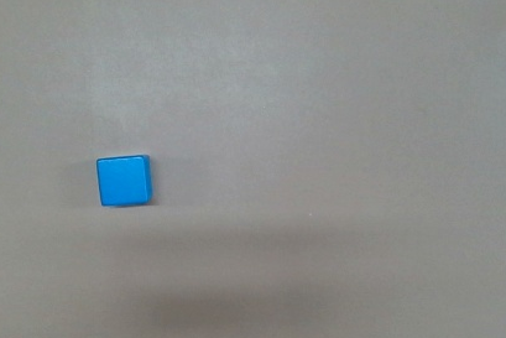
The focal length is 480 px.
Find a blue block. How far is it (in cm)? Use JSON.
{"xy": [124, 176], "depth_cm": 49.8}
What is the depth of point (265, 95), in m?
0.529
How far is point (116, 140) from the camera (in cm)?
53.8
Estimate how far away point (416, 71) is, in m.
0.524
